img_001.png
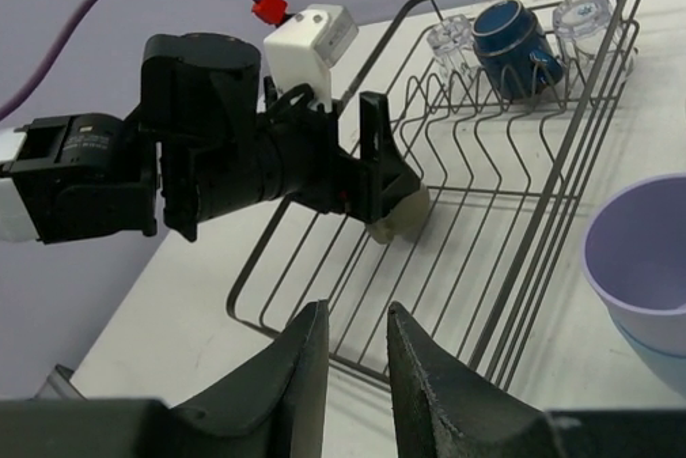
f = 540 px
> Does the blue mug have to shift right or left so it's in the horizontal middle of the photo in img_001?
left
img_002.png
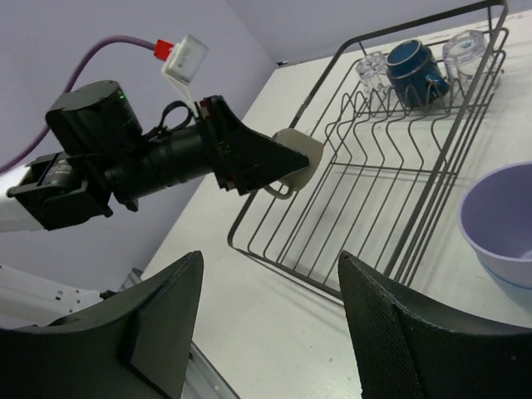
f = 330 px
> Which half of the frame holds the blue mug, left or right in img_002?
right
